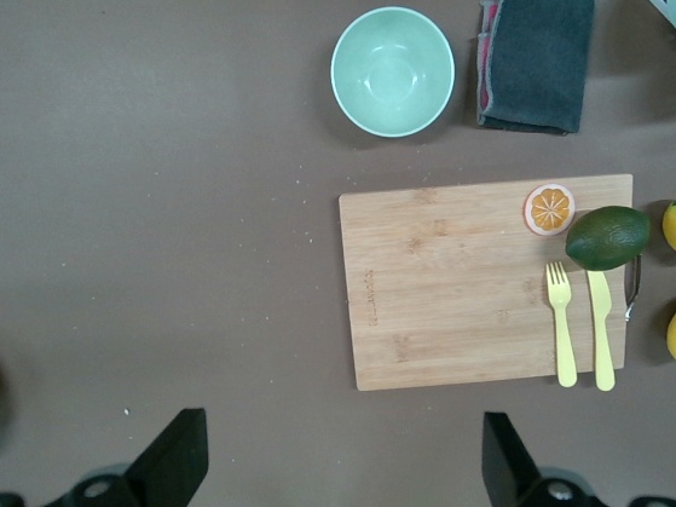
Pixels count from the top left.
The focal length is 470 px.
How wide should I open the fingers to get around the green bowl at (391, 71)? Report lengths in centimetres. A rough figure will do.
~12 cm
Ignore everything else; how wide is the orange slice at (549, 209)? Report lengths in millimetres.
~57 mm
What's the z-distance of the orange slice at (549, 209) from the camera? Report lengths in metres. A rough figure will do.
~0.52 m
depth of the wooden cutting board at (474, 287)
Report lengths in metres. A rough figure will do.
~0.55 m
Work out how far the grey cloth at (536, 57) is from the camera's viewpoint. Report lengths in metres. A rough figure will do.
~0.49 m
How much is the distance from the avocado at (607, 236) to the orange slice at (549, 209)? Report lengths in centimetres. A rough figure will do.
~7 cm
